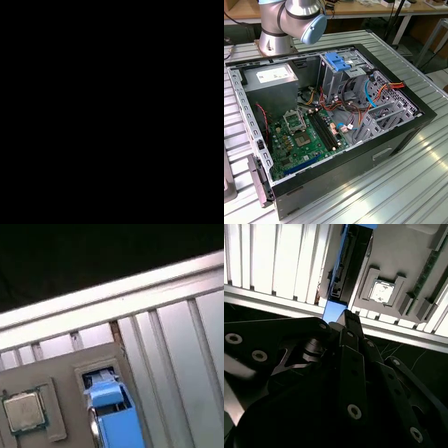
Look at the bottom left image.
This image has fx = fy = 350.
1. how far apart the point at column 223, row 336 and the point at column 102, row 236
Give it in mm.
914 millimeters.
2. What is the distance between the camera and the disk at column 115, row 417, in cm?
18.6 centimeters.
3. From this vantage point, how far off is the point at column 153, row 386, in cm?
35.2 centimeters.
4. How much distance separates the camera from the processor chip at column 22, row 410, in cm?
31.9 centimeters.
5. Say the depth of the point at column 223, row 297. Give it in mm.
355 millimeters.
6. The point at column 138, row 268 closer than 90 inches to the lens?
Yes.
